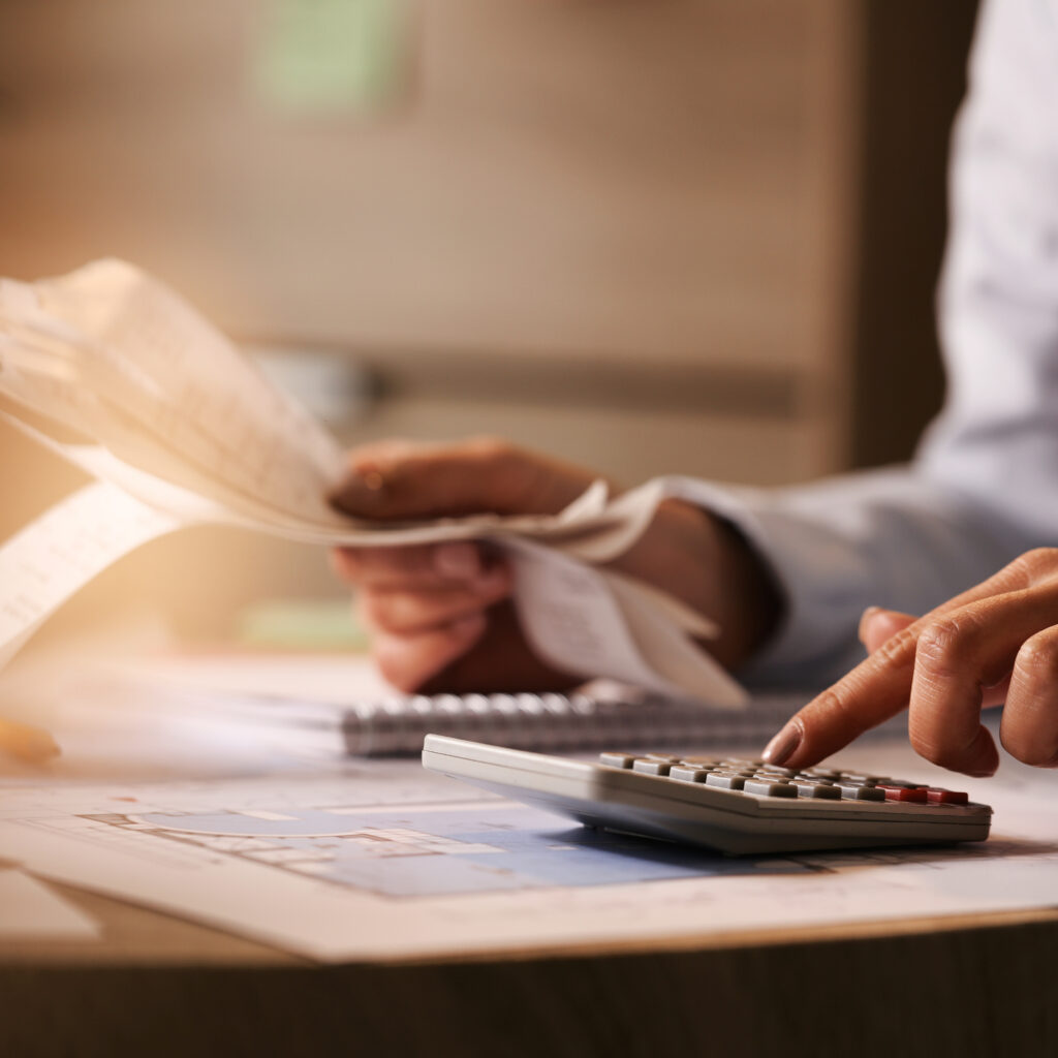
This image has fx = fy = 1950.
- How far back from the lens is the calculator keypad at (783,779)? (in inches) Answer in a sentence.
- From the viewpoint of this photo, the calculator keypad at (783,779) is 18.4 inches away.
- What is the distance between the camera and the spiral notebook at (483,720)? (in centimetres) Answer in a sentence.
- The spiral notebook at (483,720) is at a depth of 63.0 centimetres.
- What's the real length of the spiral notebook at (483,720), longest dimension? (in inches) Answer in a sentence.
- Tip to tip, the spiral notebook at (483,720) measures about 8.3 inches.
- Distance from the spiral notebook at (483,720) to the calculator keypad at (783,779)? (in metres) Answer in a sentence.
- The vector from the calculator keypad at (783,779) to the spiral notebook at (483,720) has a length of 0.179 metres.
